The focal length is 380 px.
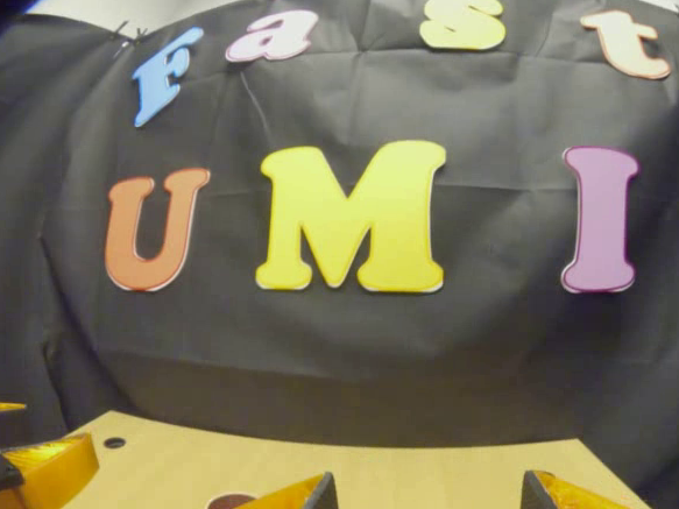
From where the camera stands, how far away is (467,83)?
26.76 inches

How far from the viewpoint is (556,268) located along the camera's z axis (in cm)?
59.5

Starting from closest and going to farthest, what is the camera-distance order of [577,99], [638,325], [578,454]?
[578,454] < [638,325] < [577,99]

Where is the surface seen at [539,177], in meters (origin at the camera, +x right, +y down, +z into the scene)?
(0.368, -0.182, 0.624)

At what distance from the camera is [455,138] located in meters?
0.661

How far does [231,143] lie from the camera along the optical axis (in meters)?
0.716

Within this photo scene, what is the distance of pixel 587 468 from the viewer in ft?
1.411

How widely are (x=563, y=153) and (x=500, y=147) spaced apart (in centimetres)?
13.4

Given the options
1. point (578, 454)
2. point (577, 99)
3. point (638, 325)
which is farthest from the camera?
point (577, 99)

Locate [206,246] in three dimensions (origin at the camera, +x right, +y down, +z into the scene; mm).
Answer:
(-263, -26, 701)

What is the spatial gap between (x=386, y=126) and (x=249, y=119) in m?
0.281

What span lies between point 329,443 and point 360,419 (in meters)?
0.091

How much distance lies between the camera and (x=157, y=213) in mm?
720

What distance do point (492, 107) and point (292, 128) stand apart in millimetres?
397

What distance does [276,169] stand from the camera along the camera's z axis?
2.297 feet

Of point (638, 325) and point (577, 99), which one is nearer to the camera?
point (638, 325)

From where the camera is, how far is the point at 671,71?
56.4cm

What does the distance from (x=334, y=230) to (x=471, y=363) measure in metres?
0.371

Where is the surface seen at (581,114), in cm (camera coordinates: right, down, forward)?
(48.6, -37.5, 62.9)

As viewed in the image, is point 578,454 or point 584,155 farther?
point 584,155

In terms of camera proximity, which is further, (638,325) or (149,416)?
(149,416)

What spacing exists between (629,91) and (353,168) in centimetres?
68.3

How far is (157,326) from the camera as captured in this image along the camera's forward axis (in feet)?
2.273
